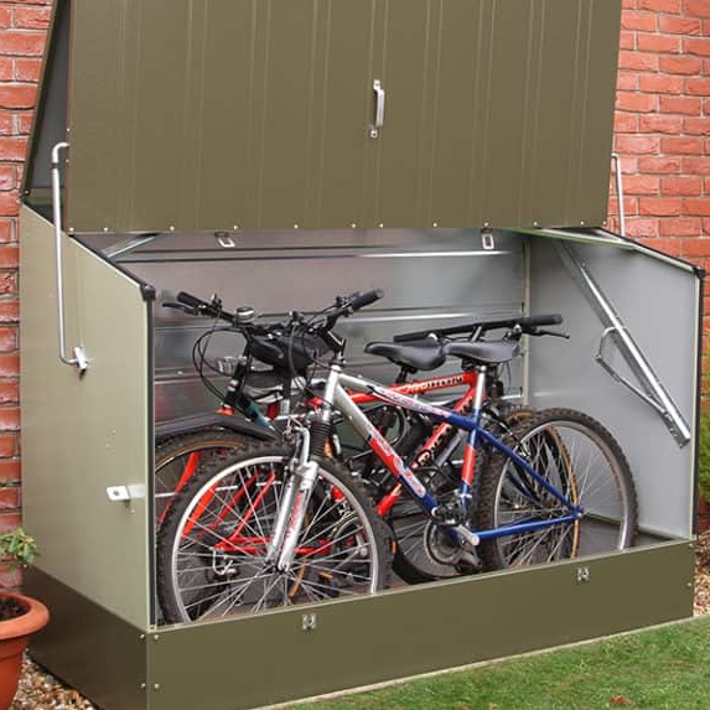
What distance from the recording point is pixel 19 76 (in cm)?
496

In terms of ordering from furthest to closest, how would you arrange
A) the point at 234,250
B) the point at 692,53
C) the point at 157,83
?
the point at 692,53 > the point at 234,250 > the point at 157,83

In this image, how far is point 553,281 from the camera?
20.1 ft

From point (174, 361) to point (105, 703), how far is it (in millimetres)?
1263

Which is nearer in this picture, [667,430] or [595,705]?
[595,705]

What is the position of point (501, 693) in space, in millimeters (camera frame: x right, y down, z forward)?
(465, 1076, 4748)

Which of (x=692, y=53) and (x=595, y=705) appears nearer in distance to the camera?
(x=595, y=705)

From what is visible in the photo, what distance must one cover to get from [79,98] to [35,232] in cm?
59

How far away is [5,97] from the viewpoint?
4.95 m

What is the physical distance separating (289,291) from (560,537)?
4.59ft

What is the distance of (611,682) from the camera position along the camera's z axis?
4.90m

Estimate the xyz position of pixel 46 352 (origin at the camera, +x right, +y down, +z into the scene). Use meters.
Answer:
(-1.00, -0.01, 4.78)

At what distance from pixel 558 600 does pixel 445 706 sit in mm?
805

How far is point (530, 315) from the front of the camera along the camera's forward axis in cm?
620

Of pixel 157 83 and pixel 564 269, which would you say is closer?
pixel 157 83

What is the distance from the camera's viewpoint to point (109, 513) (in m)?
4.45

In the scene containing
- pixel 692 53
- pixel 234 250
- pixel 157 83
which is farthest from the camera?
pixel 692 53

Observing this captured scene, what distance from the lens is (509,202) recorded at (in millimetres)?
5365

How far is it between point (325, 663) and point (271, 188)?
4.99ft

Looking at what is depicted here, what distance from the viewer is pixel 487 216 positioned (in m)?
5.32

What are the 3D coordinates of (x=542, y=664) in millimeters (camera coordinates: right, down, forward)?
(632, 1047, 5042)

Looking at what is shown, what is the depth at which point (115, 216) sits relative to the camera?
4.53 meters

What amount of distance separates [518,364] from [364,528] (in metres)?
1.66
